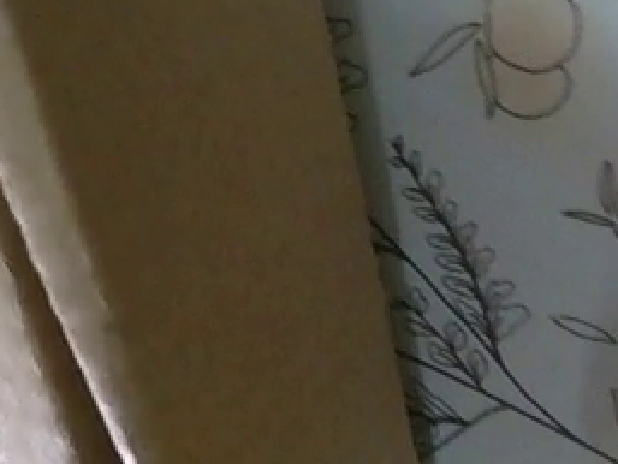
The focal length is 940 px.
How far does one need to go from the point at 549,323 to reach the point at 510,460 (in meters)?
0.020

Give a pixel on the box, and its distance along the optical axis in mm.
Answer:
(94, 296), 74 mm

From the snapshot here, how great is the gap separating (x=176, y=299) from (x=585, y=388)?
0.048 m

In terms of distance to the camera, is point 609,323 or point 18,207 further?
point 609,323

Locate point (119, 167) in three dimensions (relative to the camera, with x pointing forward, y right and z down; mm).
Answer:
(74, -15, -5)

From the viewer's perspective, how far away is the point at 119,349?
0.075m

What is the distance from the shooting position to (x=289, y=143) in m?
0.090

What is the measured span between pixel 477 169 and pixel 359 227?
0.014 m

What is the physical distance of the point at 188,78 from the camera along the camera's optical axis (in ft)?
0.259

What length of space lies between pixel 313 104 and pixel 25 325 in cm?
3.5

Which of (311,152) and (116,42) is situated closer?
(116,42)

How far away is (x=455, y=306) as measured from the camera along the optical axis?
0.356 ft

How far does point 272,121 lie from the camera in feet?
0.288

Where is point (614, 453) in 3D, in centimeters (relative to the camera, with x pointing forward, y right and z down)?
(10.3, 3.3, 2.4)

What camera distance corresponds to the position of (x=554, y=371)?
0.104 metres

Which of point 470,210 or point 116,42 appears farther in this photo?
point 470,210

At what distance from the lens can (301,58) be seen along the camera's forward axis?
0.298 ft

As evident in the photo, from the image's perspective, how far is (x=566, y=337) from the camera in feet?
0.332
